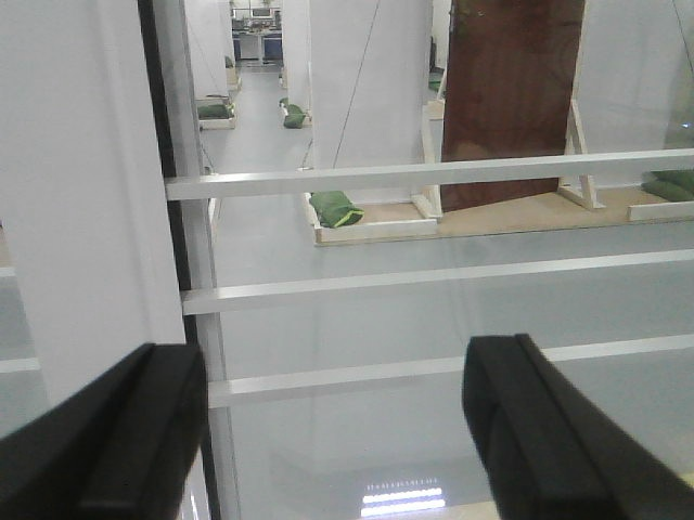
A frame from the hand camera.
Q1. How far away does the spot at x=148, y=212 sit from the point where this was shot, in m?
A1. 0.291 metres.

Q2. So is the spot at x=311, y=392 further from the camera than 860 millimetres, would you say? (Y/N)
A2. N

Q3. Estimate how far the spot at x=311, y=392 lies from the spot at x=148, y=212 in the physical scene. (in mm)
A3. Roughly 180 millimetres in a straight line.

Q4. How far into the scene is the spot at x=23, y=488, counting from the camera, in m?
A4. It's about 0.065 metres away.

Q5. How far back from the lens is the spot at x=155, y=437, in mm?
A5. The spot at x=155, y=437 sits about 86 millimetres away.

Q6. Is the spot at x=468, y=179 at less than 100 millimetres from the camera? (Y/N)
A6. N

